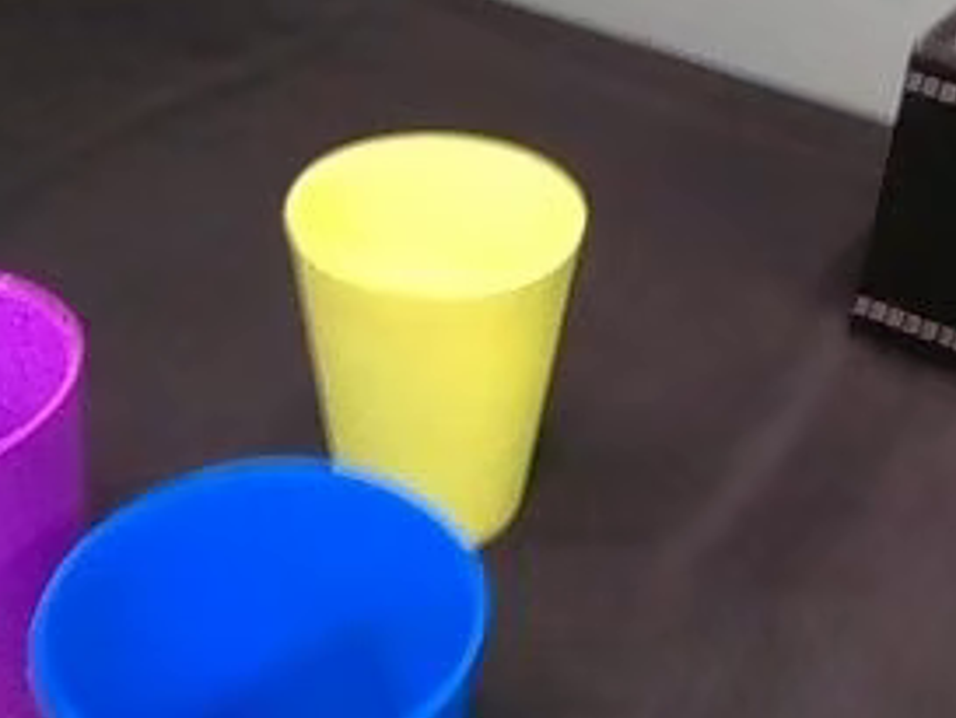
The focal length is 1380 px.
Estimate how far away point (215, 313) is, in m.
0.398
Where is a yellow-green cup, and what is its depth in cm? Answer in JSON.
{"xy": [435, 239], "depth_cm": 33.3}
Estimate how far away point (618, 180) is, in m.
0.486
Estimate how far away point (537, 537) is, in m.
0.336
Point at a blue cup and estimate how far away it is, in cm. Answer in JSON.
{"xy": [267, 625], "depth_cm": 24.0}
